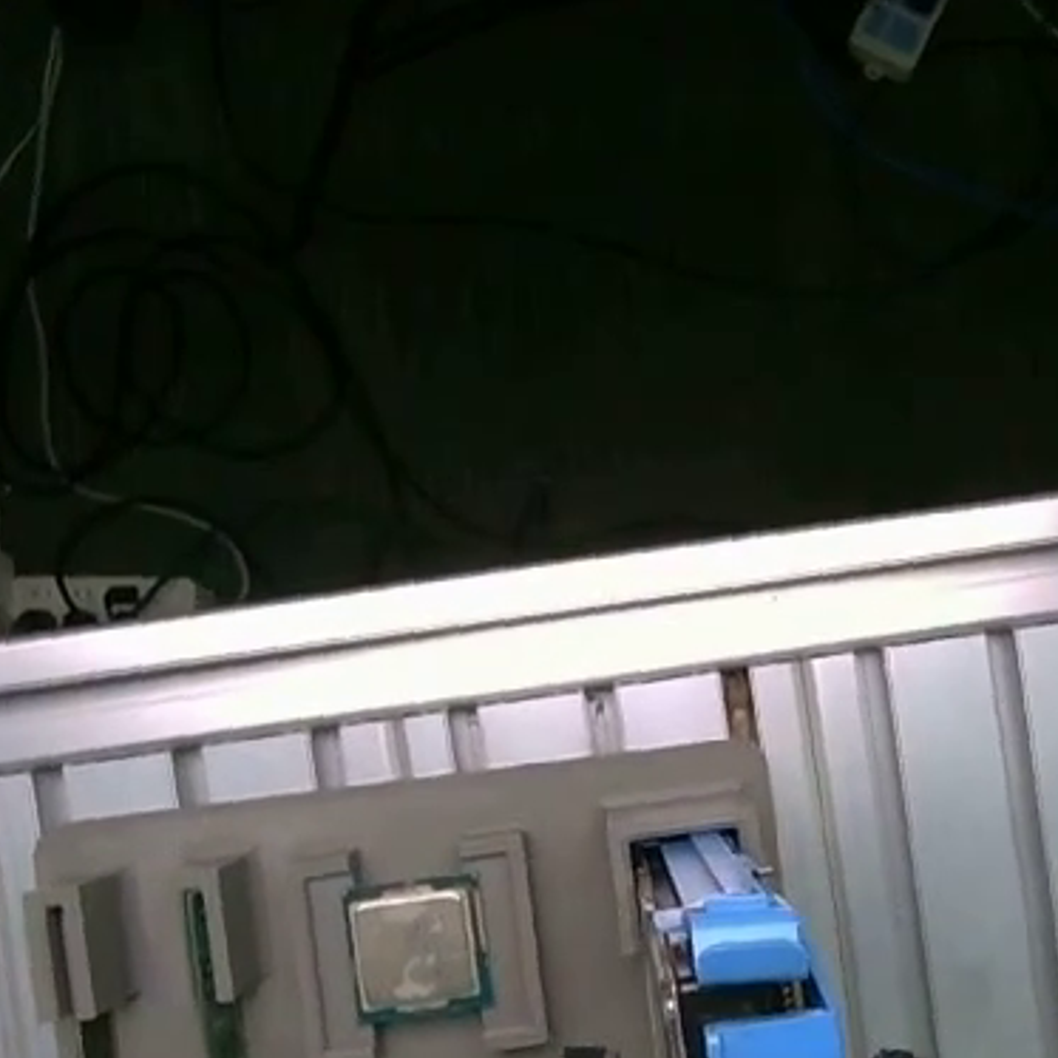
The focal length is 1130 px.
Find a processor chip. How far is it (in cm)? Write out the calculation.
Pixel: (418, 954)
Edges: (354, 957), (481, 942)
Apparent size = sqrt((481 - 354)^2 + (957 - 942)^2) = 128 px
Real size: about 3.4 cm
Distance = focal length * real size / apparent size = 1130 * 3.4 / 128 = 30.0 cm
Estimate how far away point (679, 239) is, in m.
1.154
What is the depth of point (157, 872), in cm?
31.1
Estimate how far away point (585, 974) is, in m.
0.318
